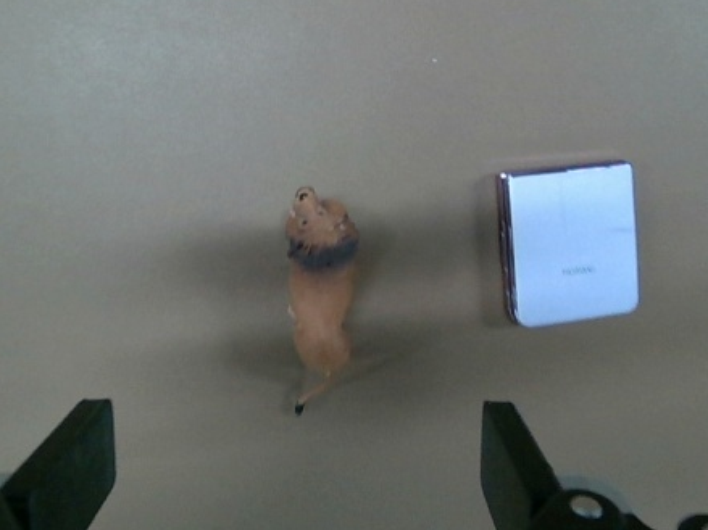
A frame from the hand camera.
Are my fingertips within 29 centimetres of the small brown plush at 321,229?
yes

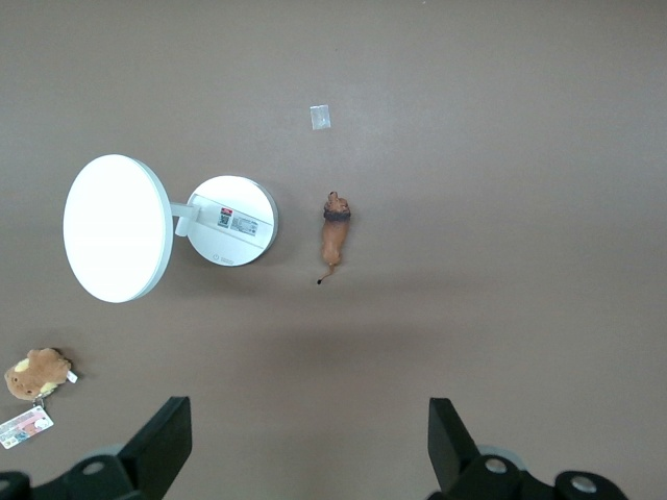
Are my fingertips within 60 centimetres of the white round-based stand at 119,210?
yes

